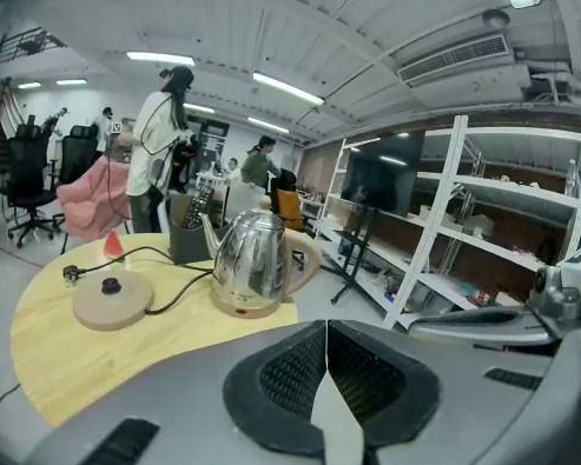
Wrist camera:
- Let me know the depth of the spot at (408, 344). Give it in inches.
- Around 2.2 inches
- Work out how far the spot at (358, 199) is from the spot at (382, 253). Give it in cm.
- Around 64.1 centimetres
